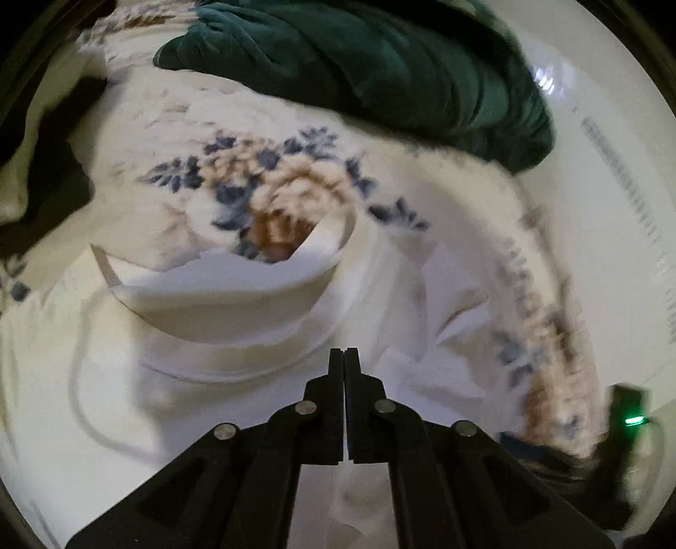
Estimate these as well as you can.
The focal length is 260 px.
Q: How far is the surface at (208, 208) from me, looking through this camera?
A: 16.8 cm
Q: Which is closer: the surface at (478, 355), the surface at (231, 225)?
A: the surface at (231, 225)
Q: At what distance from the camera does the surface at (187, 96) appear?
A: 19.7 cm
